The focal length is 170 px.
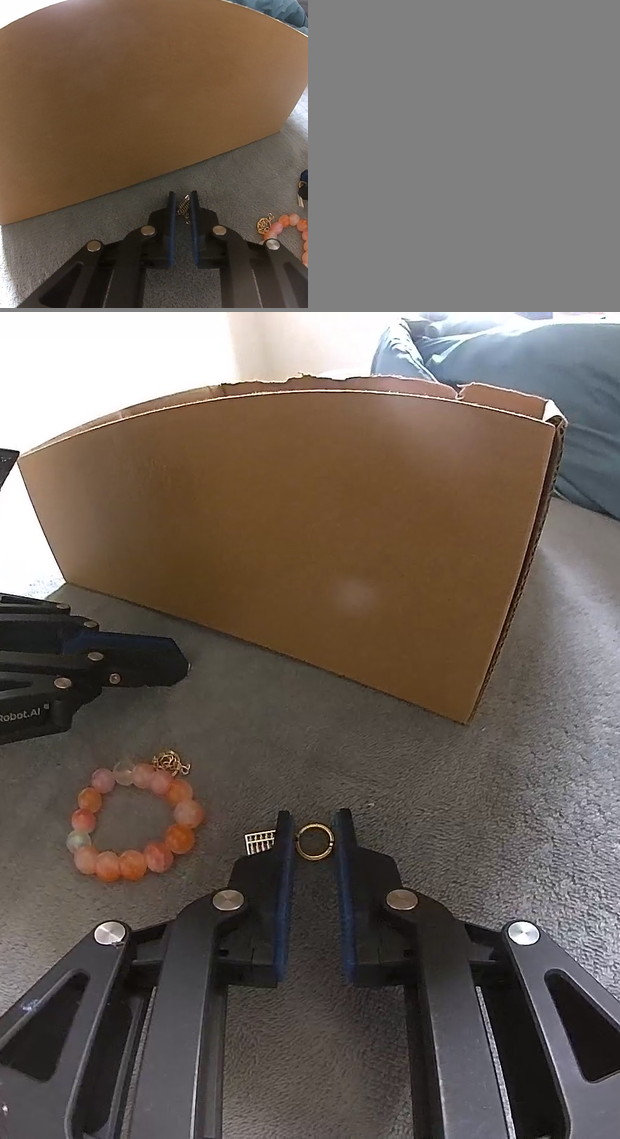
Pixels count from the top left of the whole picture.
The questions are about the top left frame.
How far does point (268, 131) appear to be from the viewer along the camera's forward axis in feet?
0.454

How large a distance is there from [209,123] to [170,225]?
6.0cm

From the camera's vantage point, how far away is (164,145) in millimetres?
95

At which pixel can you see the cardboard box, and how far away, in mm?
(129, 93), 61 mm

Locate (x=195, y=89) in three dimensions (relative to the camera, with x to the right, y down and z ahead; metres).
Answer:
(0.017, -0.028, 0.070)

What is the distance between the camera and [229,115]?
0.095 meters

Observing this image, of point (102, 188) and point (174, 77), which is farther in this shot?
point (102, 188)

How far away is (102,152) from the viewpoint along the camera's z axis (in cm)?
8.0

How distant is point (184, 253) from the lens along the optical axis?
0.294 feet

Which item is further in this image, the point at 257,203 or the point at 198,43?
the point at 257,203

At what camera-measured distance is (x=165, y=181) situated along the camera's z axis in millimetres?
121

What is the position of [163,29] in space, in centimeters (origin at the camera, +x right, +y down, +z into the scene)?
(0.1, -3.9, 4.4)

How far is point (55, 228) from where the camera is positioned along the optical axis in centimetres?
9.7

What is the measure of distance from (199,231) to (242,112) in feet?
0.250

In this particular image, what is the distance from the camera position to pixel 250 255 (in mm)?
55

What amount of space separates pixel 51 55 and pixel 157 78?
0.039 metres

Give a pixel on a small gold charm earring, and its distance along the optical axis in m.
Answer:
[182, 208], 0.110 m

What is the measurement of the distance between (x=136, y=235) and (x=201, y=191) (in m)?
0.060

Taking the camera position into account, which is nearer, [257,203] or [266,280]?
[266,280]
